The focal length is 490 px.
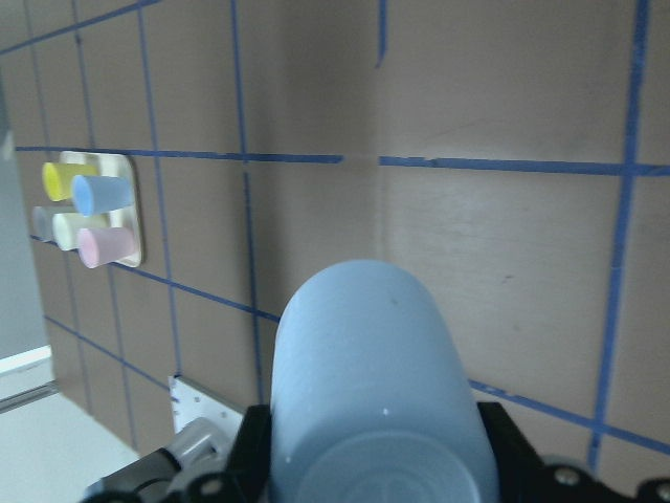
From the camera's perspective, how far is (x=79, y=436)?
5.015 feet

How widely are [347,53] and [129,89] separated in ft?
1.608

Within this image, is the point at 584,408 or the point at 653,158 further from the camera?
the point at 584,408

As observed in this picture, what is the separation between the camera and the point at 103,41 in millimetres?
875

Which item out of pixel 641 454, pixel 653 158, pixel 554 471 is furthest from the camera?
pixel 641 454

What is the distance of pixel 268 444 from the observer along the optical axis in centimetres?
13.9

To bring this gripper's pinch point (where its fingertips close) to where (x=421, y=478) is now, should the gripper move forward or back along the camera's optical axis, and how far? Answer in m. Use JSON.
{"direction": "back", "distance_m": 0.039}

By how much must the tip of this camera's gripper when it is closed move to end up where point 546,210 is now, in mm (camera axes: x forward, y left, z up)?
(288, -182, 98)

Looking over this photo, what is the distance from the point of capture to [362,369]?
5.25 inches

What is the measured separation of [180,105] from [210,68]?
0.100 meters

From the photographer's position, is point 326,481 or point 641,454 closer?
point 326,481

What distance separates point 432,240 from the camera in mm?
532

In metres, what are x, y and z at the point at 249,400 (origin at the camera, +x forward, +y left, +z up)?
(0.830, 0.148, -0.252)

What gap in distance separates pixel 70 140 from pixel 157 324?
17.63 inches

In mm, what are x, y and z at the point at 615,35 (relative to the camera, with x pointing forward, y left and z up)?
(385, -222, 173)

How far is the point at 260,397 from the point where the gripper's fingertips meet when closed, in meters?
0.688

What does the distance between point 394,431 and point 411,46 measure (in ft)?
1.516

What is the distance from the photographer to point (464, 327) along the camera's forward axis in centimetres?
53.1

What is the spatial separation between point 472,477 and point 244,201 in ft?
2.107

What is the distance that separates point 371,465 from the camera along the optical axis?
121 millimetres

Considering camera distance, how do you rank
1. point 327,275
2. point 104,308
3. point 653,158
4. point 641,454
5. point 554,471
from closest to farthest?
point 554,471
point 327,275
point 653,158
point 641,454
point 104,308

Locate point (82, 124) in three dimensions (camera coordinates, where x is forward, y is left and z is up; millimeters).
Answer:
(1003, 525, 266)

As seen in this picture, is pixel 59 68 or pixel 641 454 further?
pixel 59 68

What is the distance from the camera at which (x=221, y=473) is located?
0.113 metres

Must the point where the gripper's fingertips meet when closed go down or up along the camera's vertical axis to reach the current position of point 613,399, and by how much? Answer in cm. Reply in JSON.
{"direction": "down", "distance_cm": 7.7}

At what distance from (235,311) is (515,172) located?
1.669 ft

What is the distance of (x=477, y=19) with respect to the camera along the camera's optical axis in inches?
17.72
